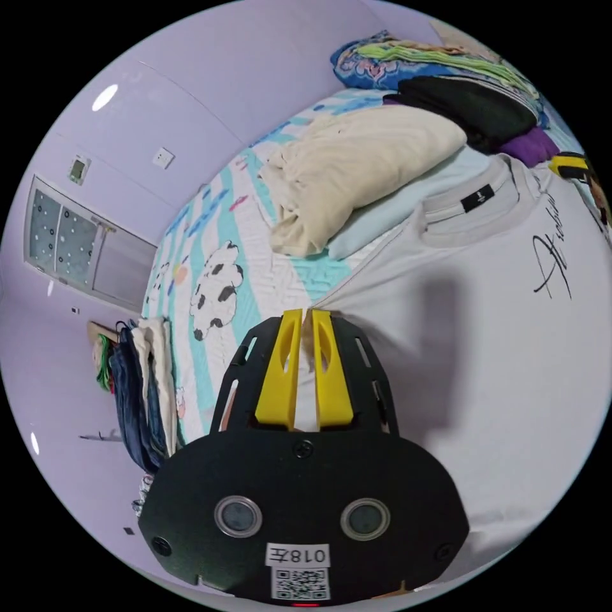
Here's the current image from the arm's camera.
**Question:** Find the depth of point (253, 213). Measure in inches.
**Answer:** It's 16.9 in away.

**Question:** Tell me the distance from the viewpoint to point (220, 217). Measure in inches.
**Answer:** The depth is 21.4 in.

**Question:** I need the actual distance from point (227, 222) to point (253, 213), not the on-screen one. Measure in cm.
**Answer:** ~12.0 cm

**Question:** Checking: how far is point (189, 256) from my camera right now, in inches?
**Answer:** The depth is 23.1 in.

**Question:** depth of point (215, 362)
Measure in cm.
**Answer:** 33.8 cm.

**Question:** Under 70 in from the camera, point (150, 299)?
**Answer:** Yes.

